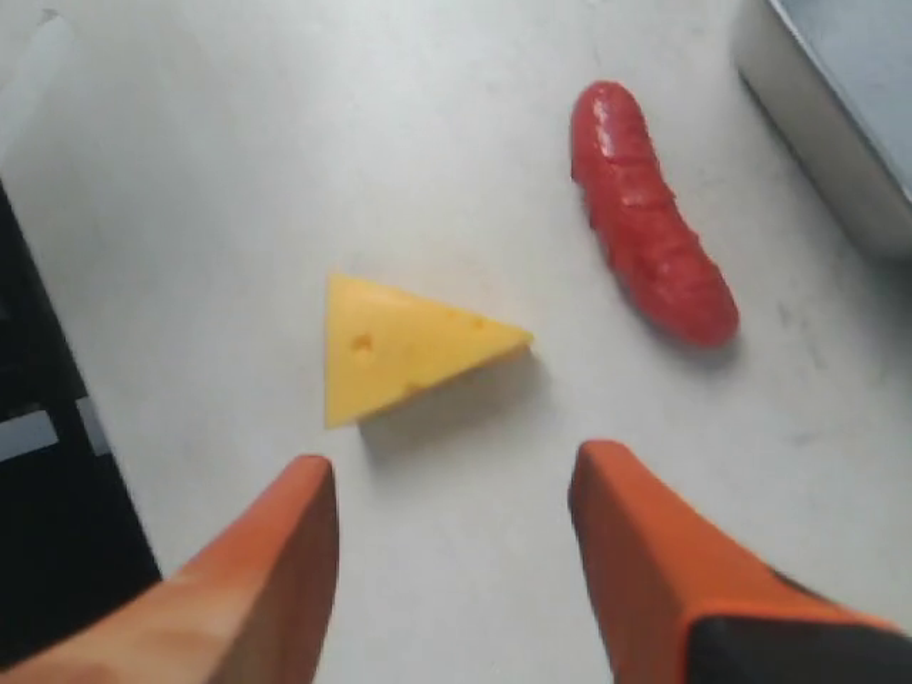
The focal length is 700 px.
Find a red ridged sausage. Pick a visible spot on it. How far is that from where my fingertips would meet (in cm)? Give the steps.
Where the fingertips would meet: pixel (463, 510), depth ≈ 12.0 cm
Red ridged sausage: pixel (660, 262), depth ≈ 22.9 cm
Forward = object depth - fingertip depth = 22.9 - 12.0 = 10.9 cm
Right of the fingertips ≈ 6.5 cm
Down from the fingertips ≈ -5.0 cm
Distance = √(forward² + right² + down²) = √(10.9² + 6.5² + (-5.0)²) = 13.6 cm
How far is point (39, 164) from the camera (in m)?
0.298
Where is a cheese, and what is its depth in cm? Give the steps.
Location: (396, 342)
Opposite edges: (327, 351), (505, 355)
Apparent size = √((505 - 327)² + (355 - 351)²) = 178 px
Real size ≈ 5.7 cm
Depth = focal length · real size / apparent size = 700 · 5.7 / 178 = 22.4 cm
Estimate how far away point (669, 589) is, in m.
0.079
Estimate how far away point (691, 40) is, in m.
0.266
